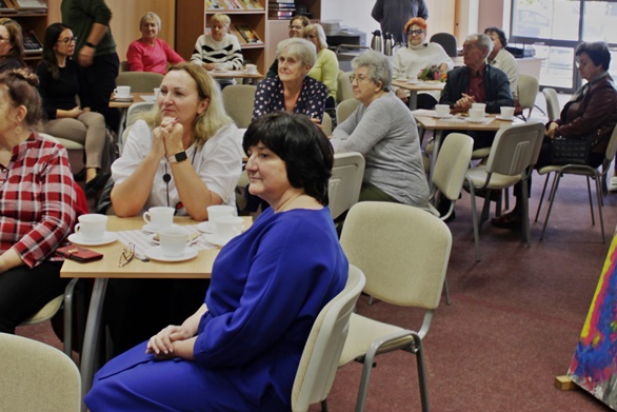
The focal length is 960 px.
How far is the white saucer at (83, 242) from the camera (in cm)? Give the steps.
Opposite edges: (68, 240), (118, 238)
True size ≈ 16.8 cm
Size in pixels = sqrt((118 - 68)^2 + (240 - 238)^2) = 50 px
Distance from the camera = focal length * true size / size in pixels = 960 * 16.8 / 50 = 322.6 cm
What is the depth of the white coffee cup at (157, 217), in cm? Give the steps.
Opposite edges: (143, 218), (173, 218)
True size ≈ 10.4 cm
Size in pixels = 173 - 143 = 30 px
Distance from the camera = focal length * true size / size in pixels = 960 * 10.4 / 30 = 332.8 cm
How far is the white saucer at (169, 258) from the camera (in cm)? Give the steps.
Opposite edges: (146, 254), (197, 255)
True size ≈ 16.0 cm
Size in pixels = sqrt((197 - 146)^2 + (255 - 254)^2) = 51 px
Distance from the camera = focal length * true size / size in pixels = 960 * 16.0 / 51 = 301.2 cm
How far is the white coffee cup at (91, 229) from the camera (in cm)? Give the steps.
Opposite edges: (75, 227), (106, 227)
True size ≈ 10.4 cm
Size in pixels = 106 - 75 = 31 px
Distance from the camera = focal length * true size / size in pixels = 960 * 10.4 / 31 = 322.1 cm
